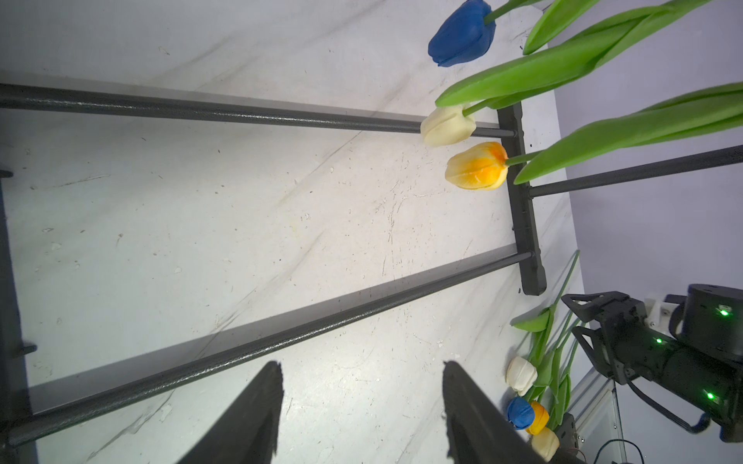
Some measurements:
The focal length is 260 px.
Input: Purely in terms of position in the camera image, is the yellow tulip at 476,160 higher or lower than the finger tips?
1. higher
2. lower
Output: 1. higher
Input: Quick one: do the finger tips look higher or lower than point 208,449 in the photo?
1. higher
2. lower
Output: 1. higher
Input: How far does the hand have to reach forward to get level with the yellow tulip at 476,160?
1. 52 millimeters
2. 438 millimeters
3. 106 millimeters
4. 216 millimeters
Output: 3. 106 millimeters
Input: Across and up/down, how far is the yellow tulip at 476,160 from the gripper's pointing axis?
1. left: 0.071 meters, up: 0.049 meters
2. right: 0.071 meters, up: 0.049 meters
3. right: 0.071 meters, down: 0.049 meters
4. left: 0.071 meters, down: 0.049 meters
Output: 2. right: 0.071 meters, up: 0.049 meters
